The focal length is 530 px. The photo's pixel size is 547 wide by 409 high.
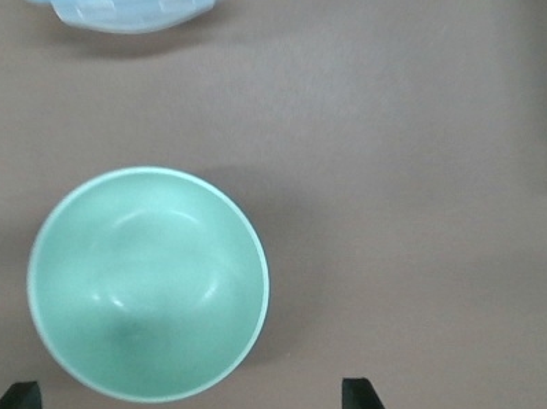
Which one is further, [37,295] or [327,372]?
[327,372]

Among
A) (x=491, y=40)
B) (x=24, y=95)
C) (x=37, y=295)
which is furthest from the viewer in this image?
(x=491, y=40)

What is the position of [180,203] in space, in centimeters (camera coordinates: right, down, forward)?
(-5.7, 0.0, 32.4)

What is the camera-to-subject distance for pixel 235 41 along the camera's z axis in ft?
1.084

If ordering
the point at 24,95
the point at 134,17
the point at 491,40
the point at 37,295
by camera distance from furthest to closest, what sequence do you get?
1. the point at 491,40
2. the point at 24,95
3. the point at 37,295
4. the point at 134,17

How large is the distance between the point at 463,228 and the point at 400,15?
5.57 inches

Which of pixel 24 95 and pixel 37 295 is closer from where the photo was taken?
pixel 37 295

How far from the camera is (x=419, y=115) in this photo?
13.59 inches

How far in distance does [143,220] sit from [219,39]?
4.85 inches

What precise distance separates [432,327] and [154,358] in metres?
0.181

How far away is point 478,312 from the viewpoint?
0.361 m

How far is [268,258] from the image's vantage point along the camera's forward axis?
0.348 meters

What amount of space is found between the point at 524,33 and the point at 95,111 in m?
0.274

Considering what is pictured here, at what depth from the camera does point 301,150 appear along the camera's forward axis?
34.1cm

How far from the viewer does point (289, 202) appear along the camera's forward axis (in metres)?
0.344

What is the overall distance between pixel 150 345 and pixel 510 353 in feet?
0.777

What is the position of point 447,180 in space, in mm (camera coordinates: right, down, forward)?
(111, -16, 351)

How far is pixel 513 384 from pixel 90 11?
0.349 meters

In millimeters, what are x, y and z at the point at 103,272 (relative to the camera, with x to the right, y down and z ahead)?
(-108, 43, 331)

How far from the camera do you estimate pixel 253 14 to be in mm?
329

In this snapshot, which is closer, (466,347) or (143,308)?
(143,308)

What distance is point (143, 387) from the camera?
304 millimetres

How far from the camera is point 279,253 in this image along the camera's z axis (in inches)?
13.69
